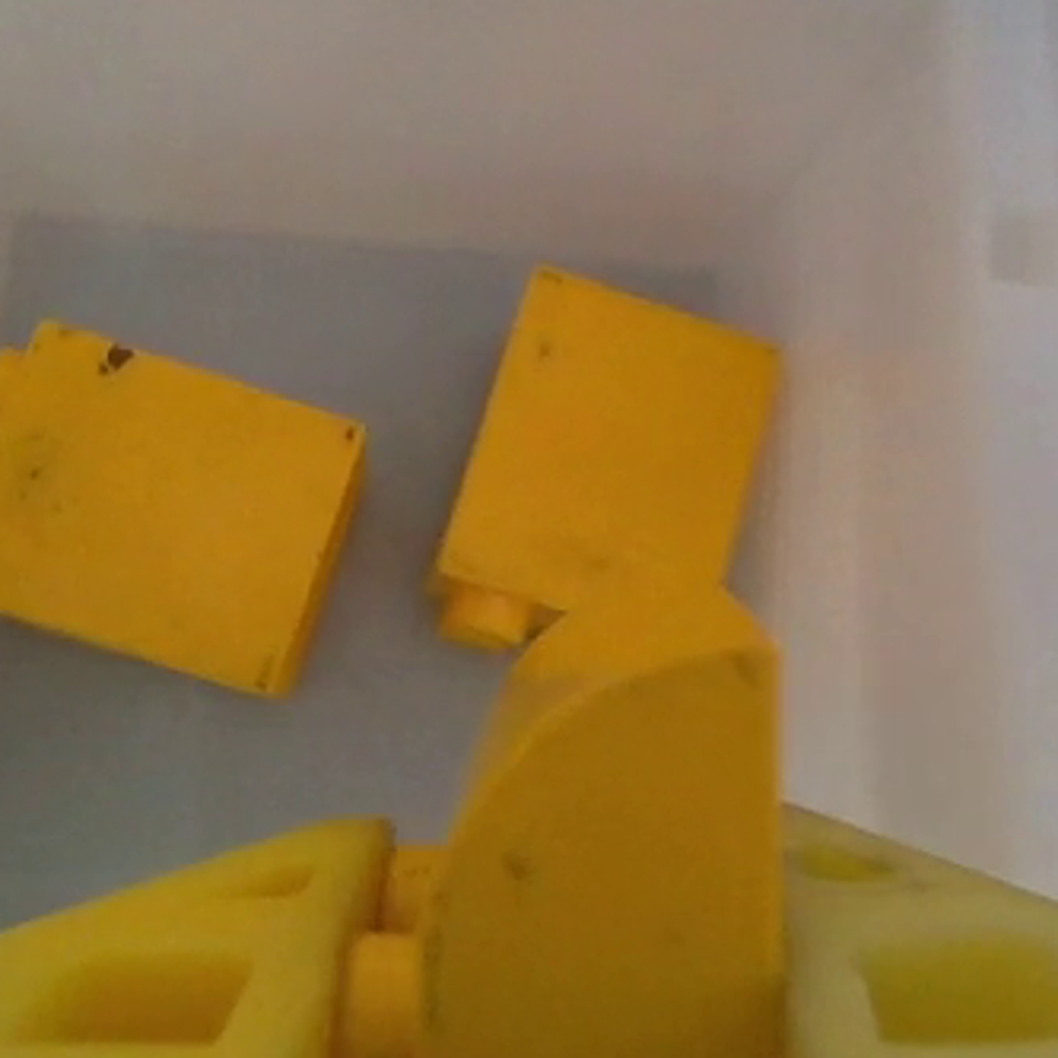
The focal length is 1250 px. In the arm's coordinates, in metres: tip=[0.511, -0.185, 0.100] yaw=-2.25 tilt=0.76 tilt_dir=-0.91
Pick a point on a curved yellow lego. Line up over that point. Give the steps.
Curved yellow lego: pixel (614, 884)
Going straight down, the gripper lands at: (550, 872)
Error right in the image ≈ -0.003 m
Error up in the image ≈ 0.002 m
Image right, in the arm's axes = (cos(yaw), sin(yaw)) = (cos(-2.25), sin(-2.25)) = (-0.628, -0.778)
Image up, in the arm's axes = (-sin(yaw), cos(yaw)) = (0.778, -0.628)
Move = error right · image right + error up · image up = -0.003 · (-0.628, -0.778) + 0.002 · (0.778, -0.628) = (0.003, 0.001) m
Target = tip + move = (0.511, -0.185) + (0.003, 0.001) = (0.514, -0.184) m
Distance to move = √(0.003² + 0.001²) = 0.003 m
Lined up to begin with (within 0.02 m)? 0.003 < 0.02, so yes
